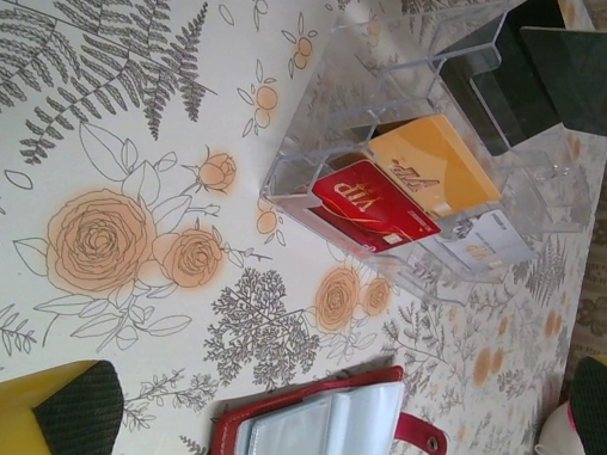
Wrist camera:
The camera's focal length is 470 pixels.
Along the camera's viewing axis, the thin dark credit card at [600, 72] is 17.9 cm out.
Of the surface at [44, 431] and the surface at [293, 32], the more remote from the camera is the surface at [293, 32].
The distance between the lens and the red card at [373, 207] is 24.2 cm.
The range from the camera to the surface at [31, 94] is 15.8 cm.
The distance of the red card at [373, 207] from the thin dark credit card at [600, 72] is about 11.8 cm.
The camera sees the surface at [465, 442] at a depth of 46.6 cm.
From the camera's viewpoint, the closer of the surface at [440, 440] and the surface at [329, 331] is the surface at [329, 331].
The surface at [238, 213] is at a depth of 22.4 cm.
